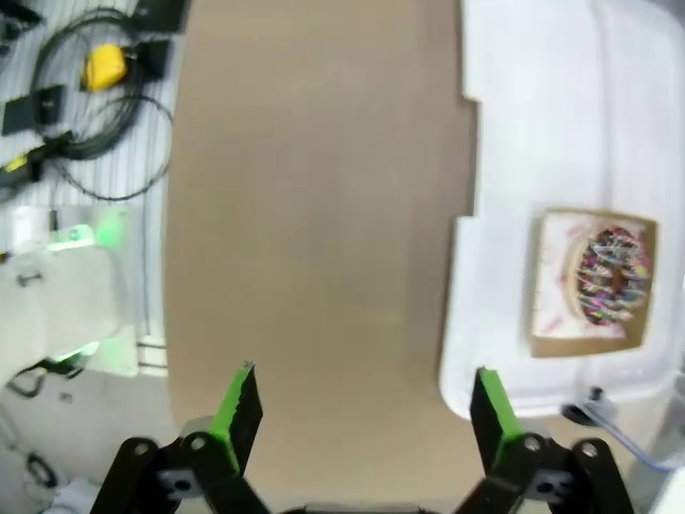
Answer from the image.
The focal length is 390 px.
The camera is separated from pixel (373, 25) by 30 cm.
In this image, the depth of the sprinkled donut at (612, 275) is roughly 29 cm.
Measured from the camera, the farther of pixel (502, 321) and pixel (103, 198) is pixel (103, 198).
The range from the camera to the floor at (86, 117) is 44 cm.
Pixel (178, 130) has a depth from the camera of 31 cm.
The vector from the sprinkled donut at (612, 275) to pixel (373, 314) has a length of 22 cm.
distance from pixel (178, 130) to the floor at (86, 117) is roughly 27 cm
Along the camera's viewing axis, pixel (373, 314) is 33 cm out.
